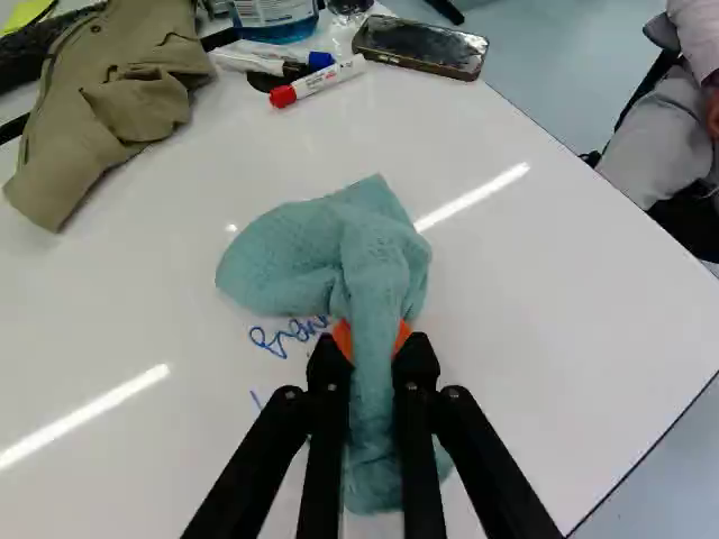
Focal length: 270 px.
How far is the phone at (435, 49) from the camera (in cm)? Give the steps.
Physical size ≈ 16.0 cm
Opposite edges: (358, 32), (483, 60)
Size in the image = √((483 - 358)² + (60 - 32)²) = 128 px
Depth = focal length × physical size / size in the image = 270 × 16.0 / 128 = 33.8 cm
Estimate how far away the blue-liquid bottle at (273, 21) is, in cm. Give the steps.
Physical size ≈ 10.2 cm
Opposite edges: (234, 21), (317, 21)
Size in the image = 317 - 234 = 83 px
Depth = focal length × physical size / size in the image = 270 × 10.2 / 83 = 33.2 cm
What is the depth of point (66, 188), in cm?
23.9
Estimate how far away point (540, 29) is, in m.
1.696
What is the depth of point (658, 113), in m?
0.596
